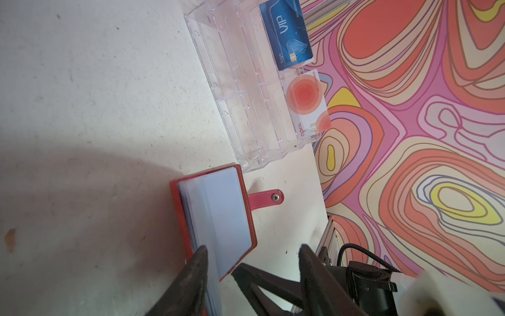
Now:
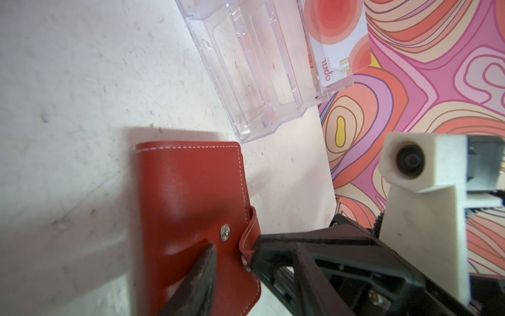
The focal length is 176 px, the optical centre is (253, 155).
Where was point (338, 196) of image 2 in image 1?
[330, 214]
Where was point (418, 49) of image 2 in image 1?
[389, 94]
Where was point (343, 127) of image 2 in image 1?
[333, 154]
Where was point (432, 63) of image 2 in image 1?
[400, 106]
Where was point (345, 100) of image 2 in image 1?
[334, 132]
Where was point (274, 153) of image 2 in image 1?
[271, 177]
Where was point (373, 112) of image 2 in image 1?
[357, 142]
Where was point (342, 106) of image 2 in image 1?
[331, 137]
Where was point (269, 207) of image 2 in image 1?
[267, 213]
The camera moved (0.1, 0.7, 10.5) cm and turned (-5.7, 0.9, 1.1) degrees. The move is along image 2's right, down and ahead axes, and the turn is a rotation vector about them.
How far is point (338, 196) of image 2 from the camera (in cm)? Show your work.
In image 1: (330, 214)
Lens distortion: small
Without the rotation = (330, 214) rotated by (5.7, -0.9, -1.1) degrees = (326, 193)
Disparity in x = 326 - 338 = -12 px
Pixels from centre = 326 - 253 = 73 px
Depth = (focal length * move right - pixels from centre * move ahead) / disparity = (176 * 0.1 - 73 * 10.5) / (-12) = (17.6 - 766.5) / (-12) = -748.9 / (-12) = 62.4 cm
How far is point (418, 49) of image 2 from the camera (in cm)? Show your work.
In image 1: (389, 94)
Lens distortion: small, but non-square pixels can throw off triangulation
Depth by eye ≈ 46.5 cm
